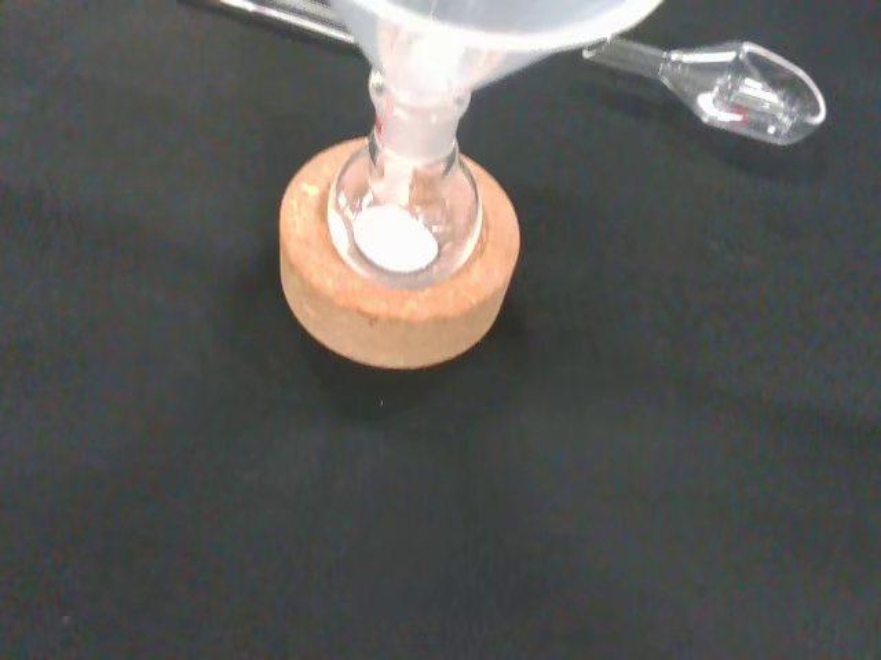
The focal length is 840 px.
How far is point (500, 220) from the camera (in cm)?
27.8
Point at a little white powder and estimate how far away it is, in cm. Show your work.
Pixel: (397, 241)
Edges: (364, 210), (422, 268)
Size in the image = √((422 - 364)² + (268 - 210)²) = 82 px
Real size ≈ 2.5 cm
Depth = focal length · real size / size in the image = 840 · 2.5 / 82 = 25.6 cm
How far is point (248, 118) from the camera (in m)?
0.326
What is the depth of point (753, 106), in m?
0.368
